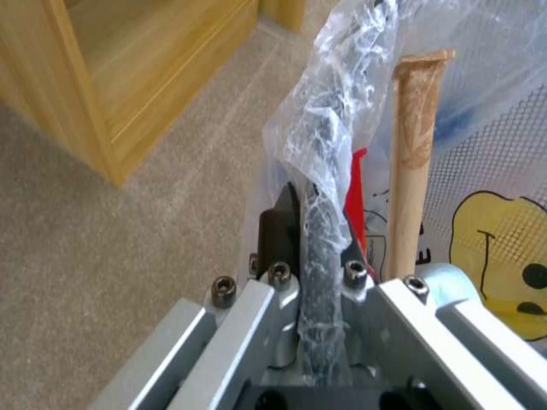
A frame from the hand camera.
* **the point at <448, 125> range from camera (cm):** 19.3
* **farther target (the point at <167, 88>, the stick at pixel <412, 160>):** point at <167, 88>
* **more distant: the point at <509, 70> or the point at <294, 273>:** point at <509, 70>
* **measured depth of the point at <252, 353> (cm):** 7.6
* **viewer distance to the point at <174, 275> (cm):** 50.0
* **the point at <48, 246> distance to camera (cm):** 48.0
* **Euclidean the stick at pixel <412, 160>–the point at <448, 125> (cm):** 7.6
